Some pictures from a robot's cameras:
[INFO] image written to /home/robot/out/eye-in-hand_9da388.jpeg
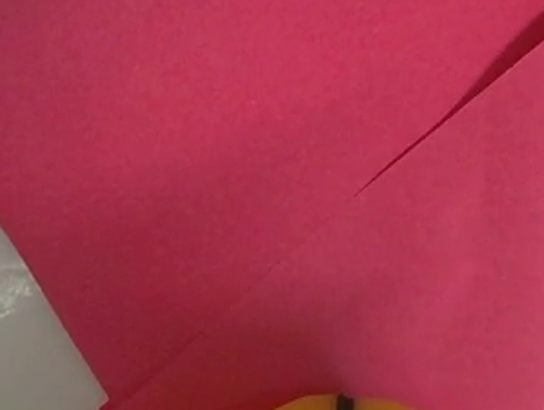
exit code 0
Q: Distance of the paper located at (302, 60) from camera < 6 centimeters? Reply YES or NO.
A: NO
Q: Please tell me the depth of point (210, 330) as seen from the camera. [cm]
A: 9.5
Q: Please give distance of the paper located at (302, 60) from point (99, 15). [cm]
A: 2.7
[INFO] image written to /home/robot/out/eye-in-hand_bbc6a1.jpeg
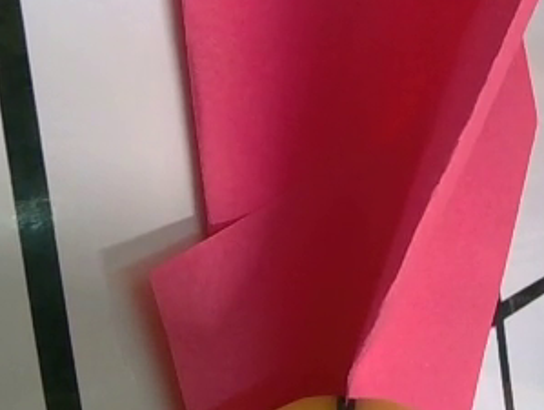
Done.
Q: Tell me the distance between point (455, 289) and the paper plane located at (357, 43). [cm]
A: 5.4
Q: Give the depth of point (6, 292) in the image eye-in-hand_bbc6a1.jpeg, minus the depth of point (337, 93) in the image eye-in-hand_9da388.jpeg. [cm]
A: -2.1
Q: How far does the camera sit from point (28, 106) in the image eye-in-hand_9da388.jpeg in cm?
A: 9.2
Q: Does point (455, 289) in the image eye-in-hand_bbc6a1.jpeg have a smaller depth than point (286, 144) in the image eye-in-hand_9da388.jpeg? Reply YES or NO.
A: NO
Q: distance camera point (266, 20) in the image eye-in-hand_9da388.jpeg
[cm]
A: 9.5
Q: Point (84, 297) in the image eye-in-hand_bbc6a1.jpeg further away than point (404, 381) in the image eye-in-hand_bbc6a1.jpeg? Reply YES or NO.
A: NO
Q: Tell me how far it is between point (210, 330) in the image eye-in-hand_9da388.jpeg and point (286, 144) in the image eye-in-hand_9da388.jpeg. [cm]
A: 2.6
